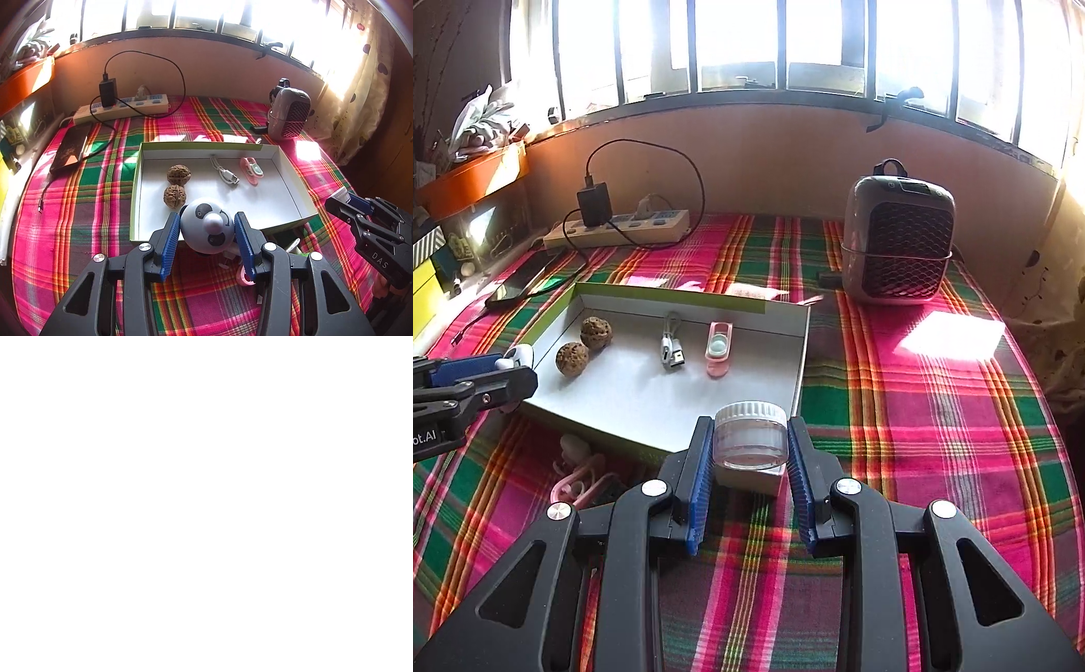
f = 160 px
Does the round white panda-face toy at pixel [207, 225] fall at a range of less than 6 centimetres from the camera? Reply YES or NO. NO
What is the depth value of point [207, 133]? 32.4 centimetres
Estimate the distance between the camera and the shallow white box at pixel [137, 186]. 18.4 centimetres
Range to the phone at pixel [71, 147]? 22.3 centimetres
